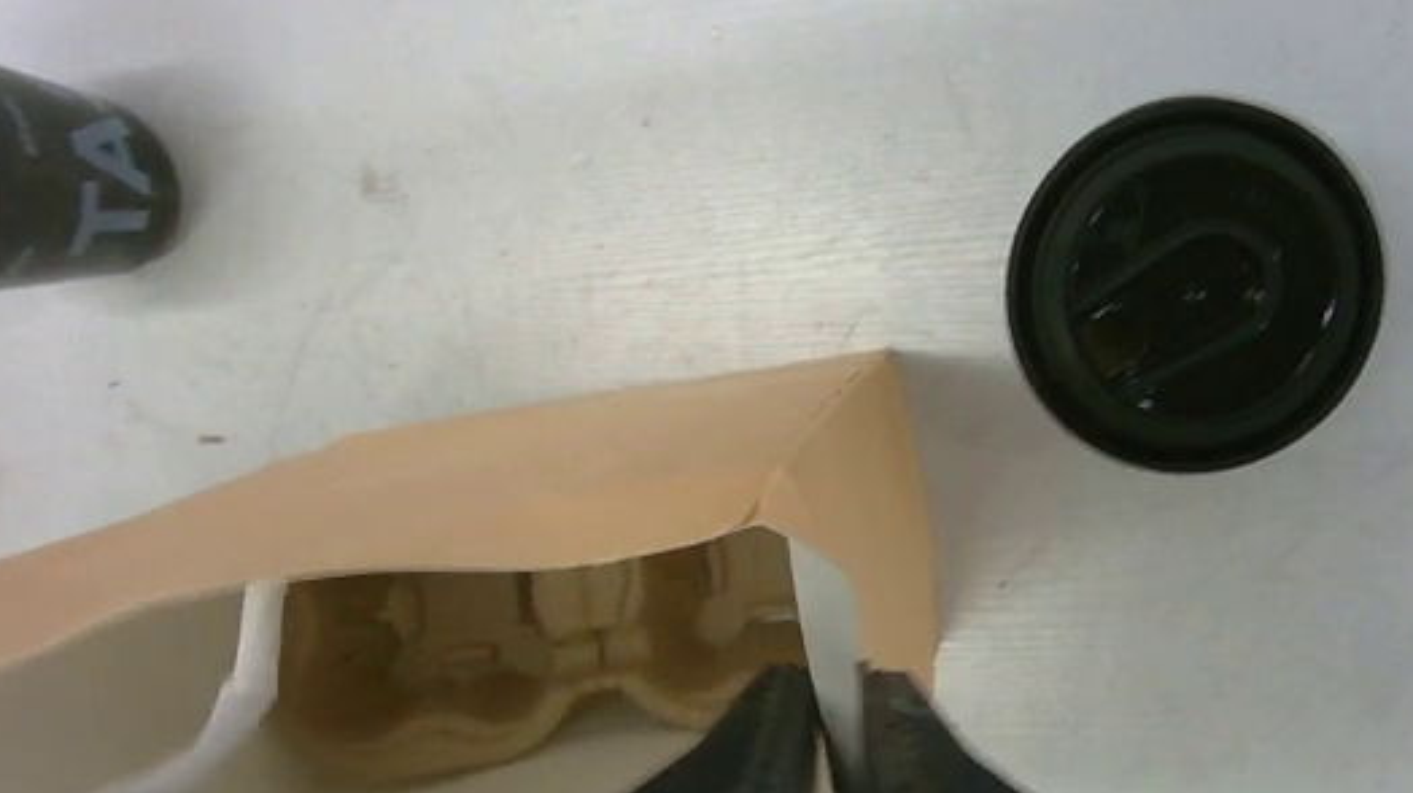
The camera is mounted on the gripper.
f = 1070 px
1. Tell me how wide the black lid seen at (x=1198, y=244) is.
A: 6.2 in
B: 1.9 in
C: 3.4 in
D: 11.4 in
C
